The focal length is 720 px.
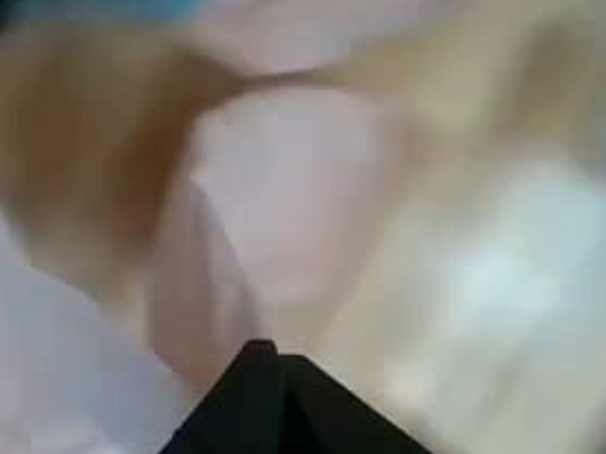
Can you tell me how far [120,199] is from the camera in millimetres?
219

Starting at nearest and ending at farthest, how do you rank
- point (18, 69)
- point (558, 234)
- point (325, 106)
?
point (18, 69)
point (325, 106)
point (558, 234)

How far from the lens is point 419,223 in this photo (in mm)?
297

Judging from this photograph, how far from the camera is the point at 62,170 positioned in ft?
0.669

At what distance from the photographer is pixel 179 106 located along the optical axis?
0.215 meters

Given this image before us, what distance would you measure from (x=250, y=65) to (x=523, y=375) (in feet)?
0.796

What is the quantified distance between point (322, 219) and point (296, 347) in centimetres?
5.7

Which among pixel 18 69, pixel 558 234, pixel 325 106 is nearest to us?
pixel 18 69

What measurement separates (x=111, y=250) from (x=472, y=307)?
181 millimetres

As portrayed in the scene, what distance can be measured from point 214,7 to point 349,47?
0.181ft

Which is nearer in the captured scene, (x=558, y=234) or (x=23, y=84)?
(x=23, y=84)

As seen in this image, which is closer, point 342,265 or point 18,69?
point 18,69

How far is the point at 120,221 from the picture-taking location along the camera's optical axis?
22.5cm

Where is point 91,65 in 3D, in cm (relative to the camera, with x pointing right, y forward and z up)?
(-5.9, 19.6, 4.5)

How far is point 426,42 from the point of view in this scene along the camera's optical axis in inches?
10.19

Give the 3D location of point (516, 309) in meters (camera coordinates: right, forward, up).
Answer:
(0.101, 0.356, -0.040)

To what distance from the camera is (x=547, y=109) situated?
30.7 cm

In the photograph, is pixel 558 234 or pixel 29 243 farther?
pixel 558 234

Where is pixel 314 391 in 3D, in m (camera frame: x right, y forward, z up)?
(0.001, 0.087, -0.020)

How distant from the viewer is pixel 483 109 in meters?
0.288

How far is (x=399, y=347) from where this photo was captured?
1.068ft

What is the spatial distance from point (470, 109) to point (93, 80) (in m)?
0.148

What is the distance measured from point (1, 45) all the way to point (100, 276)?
8.1 centimetres
